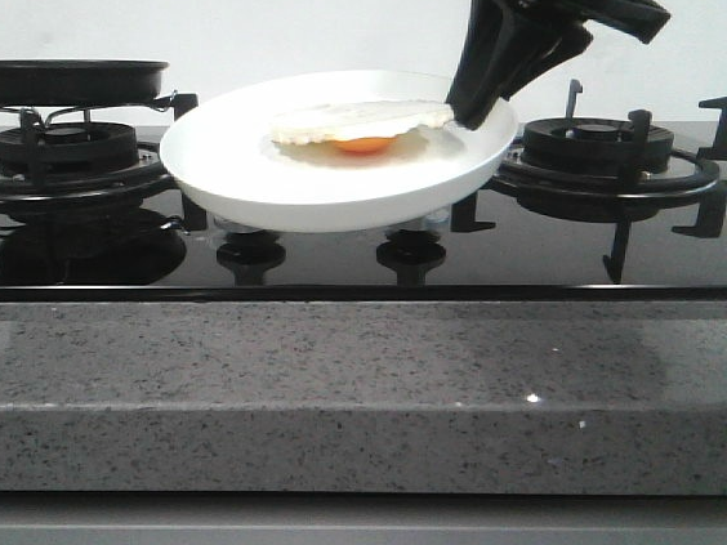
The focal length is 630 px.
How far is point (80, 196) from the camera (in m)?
0.46
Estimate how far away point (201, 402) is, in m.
0.23
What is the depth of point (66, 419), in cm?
23.6
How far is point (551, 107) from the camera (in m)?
0.78
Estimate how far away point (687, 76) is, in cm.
75.7
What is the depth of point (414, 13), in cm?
73.9
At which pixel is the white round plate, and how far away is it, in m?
(218, 141), 0.376 m
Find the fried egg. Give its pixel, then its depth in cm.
(356, 126), 30.4 cm
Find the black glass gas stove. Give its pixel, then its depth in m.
(597, 208), 0.444 m
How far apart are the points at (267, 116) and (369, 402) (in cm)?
61.5
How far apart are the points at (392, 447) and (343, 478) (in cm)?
2.3
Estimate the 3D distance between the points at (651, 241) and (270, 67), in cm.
54.1
